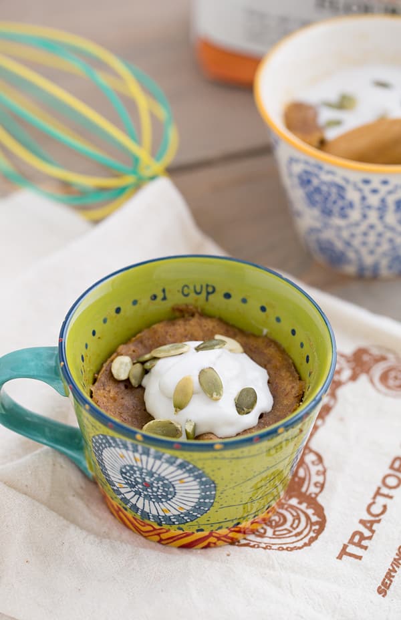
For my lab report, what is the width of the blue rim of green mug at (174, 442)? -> Something like 3.6 inches.
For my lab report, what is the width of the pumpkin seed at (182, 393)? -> Something like 0.3 inches.
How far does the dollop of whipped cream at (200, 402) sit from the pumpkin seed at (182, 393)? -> 0.3 inches or so.
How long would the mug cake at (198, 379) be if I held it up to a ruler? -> Roughly 3.1 inches at its longest.
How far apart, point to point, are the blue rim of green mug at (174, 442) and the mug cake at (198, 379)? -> Roughly 1.9 inches in a straight line.
